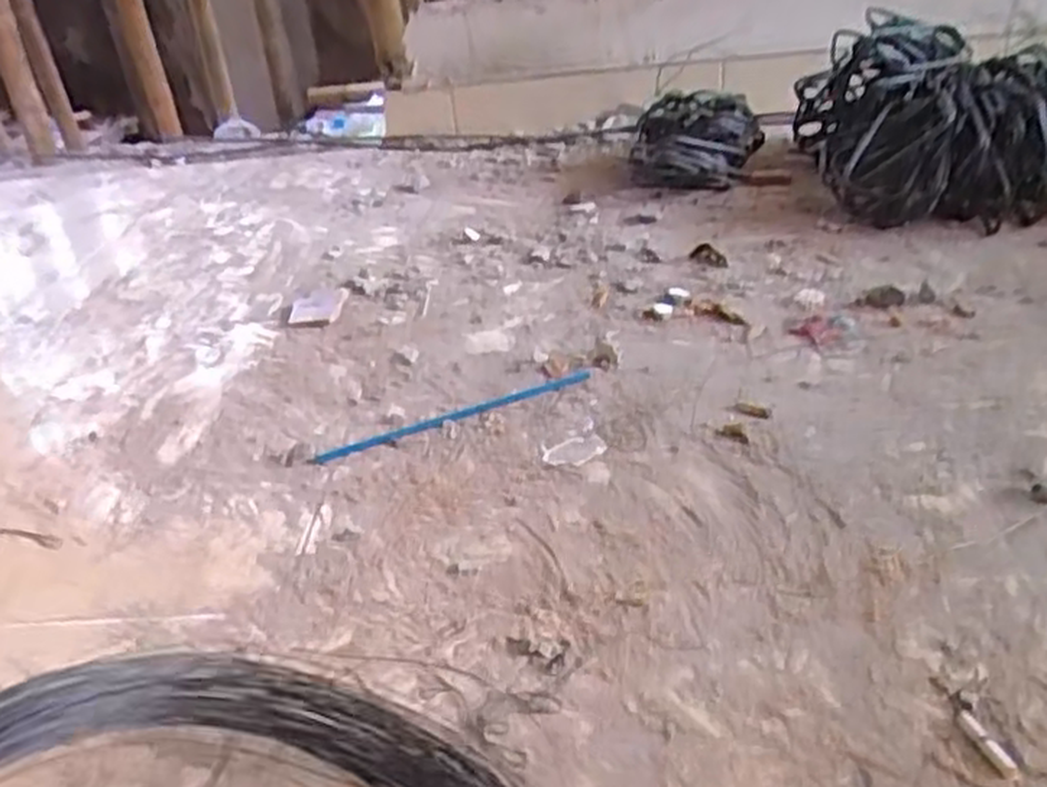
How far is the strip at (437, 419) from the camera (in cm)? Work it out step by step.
Opposite edges: (308, 463), (591, 373)
Real span ≈ 28.4 cm
Span in pixels = sqrt((591 - 308)^2 + (463 - 373)^2) = 297 px
Focal length ≈ 920 px
Distance = focal length * real span / span in pixels = 920 * 28.4 / 297 = 88.0 cm
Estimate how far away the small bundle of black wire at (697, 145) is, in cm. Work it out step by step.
Opposite edges: (632, 141), (765, 141)
Real span ≈ 18.8 cm
Span in pixels = 765 - 632 = 133 px
Distance = focal length * real span / span in pixels = 920 * 18.8 / 133 = 130.0 cm
